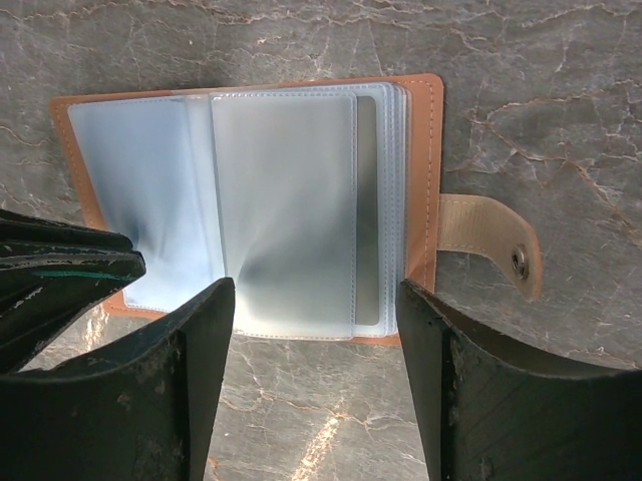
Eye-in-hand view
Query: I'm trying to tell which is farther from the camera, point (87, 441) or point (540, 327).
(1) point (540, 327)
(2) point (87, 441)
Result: 1
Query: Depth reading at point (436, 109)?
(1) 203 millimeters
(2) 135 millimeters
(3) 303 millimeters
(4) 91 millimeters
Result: 2
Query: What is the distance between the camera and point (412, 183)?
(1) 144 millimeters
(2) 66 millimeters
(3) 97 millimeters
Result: 1
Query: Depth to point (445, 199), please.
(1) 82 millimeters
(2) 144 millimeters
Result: 2
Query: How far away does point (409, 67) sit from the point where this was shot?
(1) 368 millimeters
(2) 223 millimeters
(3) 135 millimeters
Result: 3
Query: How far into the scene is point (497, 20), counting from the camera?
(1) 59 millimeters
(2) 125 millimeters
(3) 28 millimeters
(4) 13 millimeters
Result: 2
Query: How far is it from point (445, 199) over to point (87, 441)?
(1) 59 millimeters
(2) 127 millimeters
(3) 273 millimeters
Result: 2
